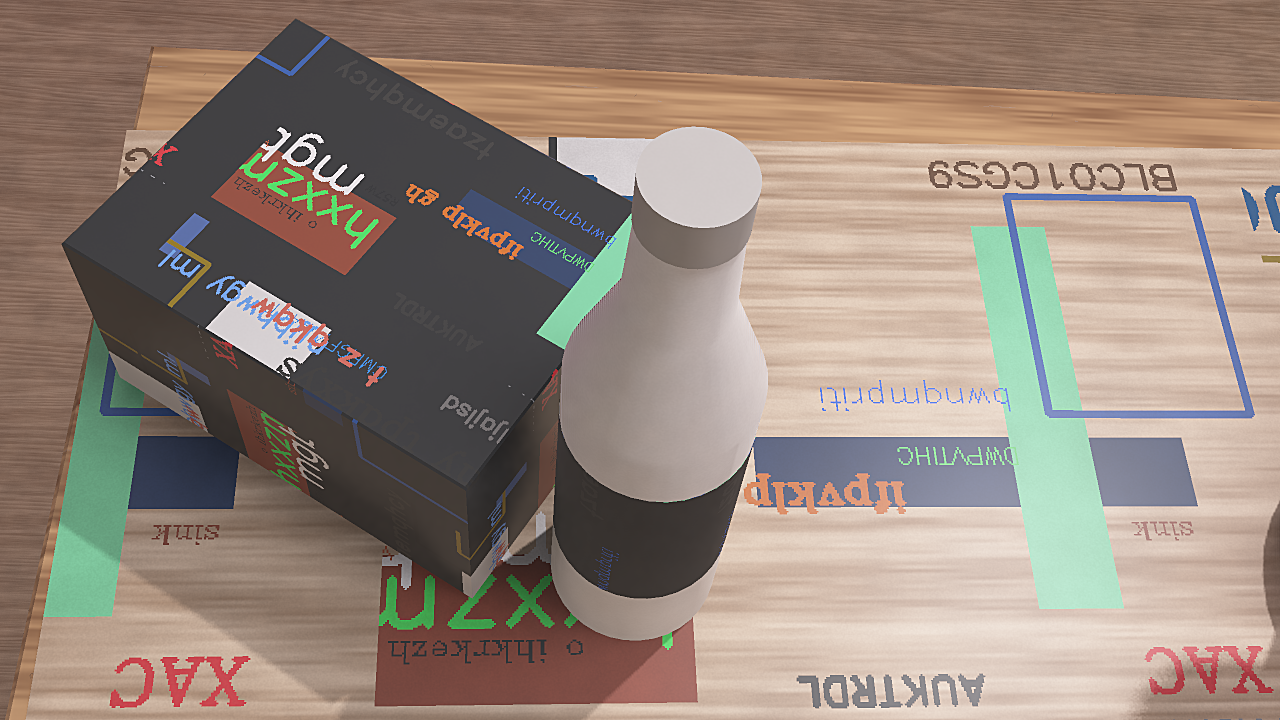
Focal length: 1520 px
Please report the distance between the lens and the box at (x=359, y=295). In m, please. 0.502 metres
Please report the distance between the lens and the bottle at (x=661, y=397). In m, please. 0.409 metres
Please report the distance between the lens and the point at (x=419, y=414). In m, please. 0.481 metres
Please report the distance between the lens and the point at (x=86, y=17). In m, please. 1.719 metres
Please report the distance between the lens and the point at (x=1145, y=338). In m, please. 0.625 metres
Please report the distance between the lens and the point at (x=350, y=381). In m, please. 0.486 metres
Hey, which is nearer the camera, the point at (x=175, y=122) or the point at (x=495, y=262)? the point at (x=495, y=262)
